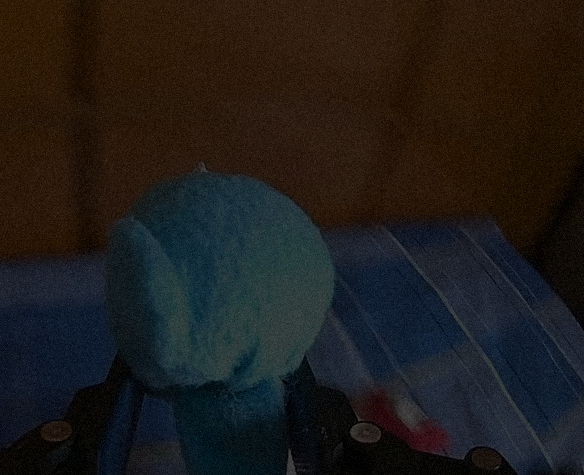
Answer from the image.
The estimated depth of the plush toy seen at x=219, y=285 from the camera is 0.086 m.
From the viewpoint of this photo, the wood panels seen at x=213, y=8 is 0.324 m away.
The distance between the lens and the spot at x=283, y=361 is 0.094 m.
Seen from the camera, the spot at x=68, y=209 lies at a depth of 0.381 m.
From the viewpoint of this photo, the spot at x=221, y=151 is 0.429 m away.
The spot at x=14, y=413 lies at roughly 0.250 m from the camera.
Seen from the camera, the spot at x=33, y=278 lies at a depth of 0.359 m.
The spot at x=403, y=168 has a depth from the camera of 0.588 m.
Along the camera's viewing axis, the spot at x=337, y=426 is 0.082 m out.
